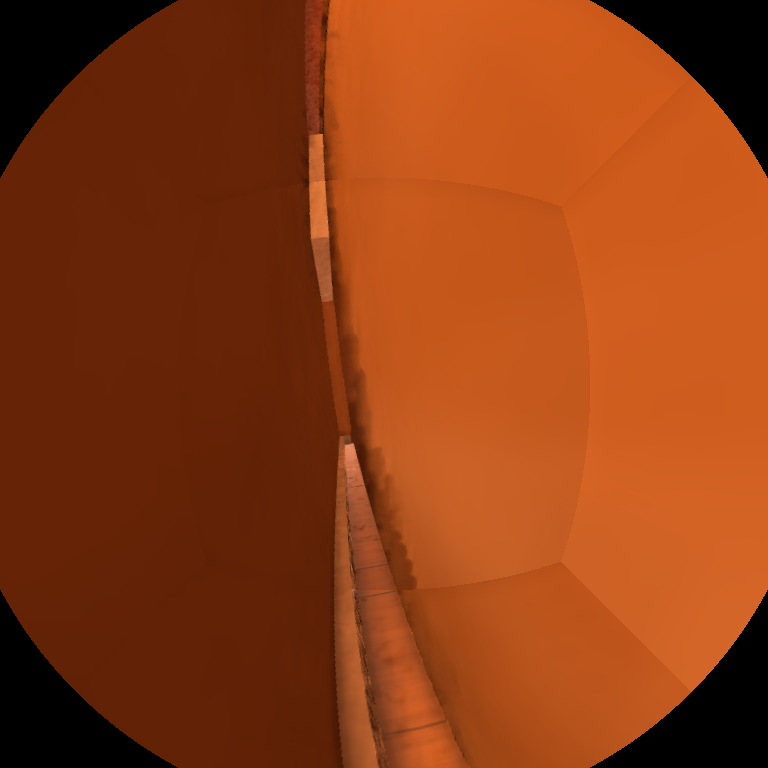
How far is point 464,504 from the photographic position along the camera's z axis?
0.104 metres

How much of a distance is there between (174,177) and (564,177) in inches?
7.82

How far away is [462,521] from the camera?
10.7 cm

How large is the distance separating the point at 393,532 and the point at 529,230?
0.445 meters

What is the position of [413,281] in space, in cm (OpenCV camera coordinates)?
(1.6, -5.4, 13.1)

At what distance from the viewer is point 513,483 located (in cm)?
6.7

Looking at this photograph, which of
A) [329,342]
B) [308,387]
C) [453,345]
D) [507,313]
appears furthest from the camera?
[329,342]

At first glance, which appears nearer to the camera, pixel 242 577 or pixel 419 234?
pixel 419 234

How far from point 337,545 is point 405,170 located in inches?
30.90

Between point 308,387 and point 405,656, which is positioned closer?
point 405,656

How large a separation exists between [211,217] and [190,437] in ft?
0.578

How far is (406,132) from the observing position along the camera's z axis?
3.55 inches

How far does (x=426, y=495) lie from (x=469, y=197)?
16.6 centimetres

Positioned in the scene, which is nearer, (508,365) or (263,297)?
(508,365)

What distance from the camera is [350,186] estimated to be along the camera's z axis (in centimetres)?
31.5

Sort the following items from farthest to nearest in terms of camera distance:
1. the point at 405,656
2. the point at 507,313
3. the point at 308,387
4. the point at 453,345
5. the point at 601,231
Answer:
the point at 308,387 → the point at 405,656 → the point at 453,345 → the point at 507,313 → the point at 601,231

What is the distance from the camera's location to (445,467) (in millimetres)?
124

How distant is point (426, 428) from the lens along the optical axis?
147 millimetres

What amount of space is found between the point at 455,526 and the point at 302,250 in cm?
111.8

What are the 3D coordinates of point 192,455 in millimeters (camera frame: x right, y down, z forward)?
(-112, 42, 122)

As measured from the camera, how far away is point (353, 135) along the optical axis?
229 millimetres

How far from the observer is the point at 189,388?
0.429 feet

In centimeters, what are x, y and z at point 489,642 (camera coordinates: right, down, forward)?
(5.1, 12.4, 7.5)
